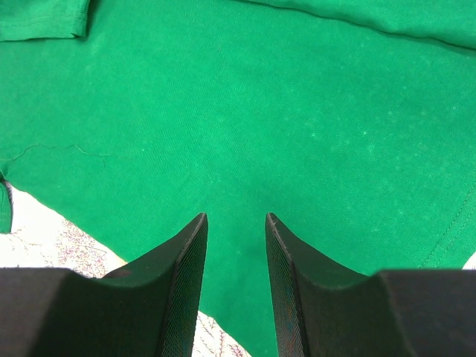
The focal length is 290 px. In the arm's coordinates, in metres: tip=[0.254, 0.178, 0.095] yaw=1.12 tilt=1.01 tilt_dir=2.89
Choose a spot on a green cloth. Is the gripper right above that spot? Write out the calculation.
Green cloth: pixel (235, 111)
Going straight down, the gripper lands at: (267, 217)
Error right in the picture ≈ -0.025 m
Error up in the picture ≈ 0.087 m
Picture right, in the arm's axes = (cos(yaw), sin(yaw)) = (cos(1.12), sin(1.12)) = (0.436, 0.900)
Picture up, in the arm's axes = (-sin(yaw), cos(yaw)) = (-0.900, 0.436)
Move = error right × picture right + error up × picture up = -0.025 × (0.436, 0.900) + 0.087 × (-0.900, 0.436) = (-0.089, 0.015) m
Goal = tip + move = (0.254, 0.178) + (-0.089, 0.015) = (0.165, 0.193) m
Length of the move = √((-0.089)² + 0.015²) = 0.090 m
Lined up (within 0.02 m)? 0.090 ≥ 0.02, so no
